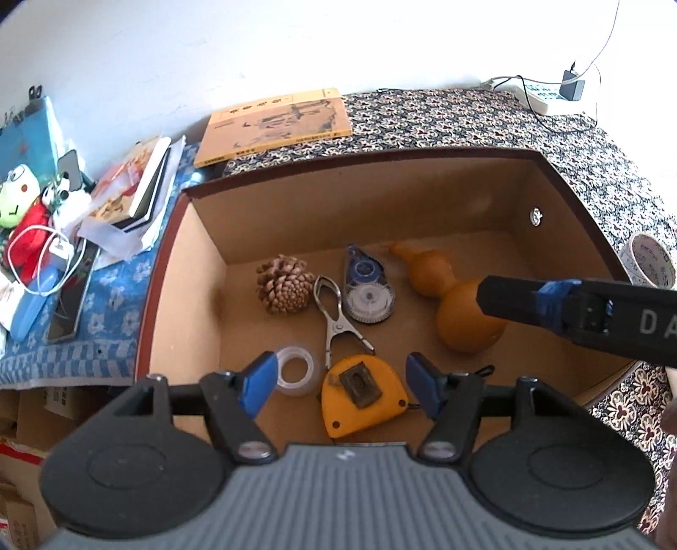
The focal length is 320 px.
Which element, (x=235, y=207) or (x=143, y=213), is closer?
(x=235, y=207)

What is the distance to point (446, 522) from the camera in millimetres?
39

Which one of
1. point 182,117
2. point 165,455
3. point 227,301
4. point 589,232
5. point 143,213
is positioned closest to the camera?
point 165,455

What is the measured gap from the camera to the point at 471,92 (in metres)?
0.513

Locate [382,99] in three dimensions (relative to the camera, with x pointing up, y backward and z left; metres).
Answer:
(0.330, -0.502, -0.060)

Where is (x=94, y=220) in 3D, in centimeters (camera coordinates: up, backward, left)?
(9.7, -37.4, 40.6)

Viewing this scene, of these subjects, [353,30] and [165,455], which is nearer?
[165,455]

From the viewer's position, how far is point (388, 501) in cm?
4.5

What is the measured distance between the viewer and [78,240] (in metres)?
0.364

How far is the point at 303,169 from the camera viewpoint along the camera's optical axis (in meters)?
0.231

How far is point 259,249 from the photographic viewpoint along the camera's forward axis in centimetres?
29.3

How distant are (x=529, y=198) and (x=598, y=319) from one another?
0.238 m

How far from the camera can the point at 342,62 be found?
47.4cm

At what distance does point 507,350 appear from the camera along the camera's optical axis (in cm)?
24.1

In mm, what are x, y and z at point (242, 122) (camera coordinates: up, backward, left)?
(271, -467, 181)

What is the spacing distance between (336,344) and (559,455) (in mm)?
207

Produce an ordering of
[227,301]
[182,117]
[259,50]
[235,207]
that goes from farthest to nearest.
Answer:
1. [182,117]
2. [259,50]
3. [227,301]
4. [235,207]

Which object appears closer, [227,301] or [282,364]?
[282,364]

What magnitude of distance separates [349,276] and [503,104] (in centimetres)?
49.3

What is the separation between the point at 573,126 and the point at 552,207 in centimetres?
42.0

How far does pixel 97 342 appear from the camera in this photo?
0.285 metres

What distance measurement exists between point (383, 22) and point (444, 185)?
1.320 ft

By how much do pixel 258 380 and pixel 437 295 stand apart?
0.176 metres
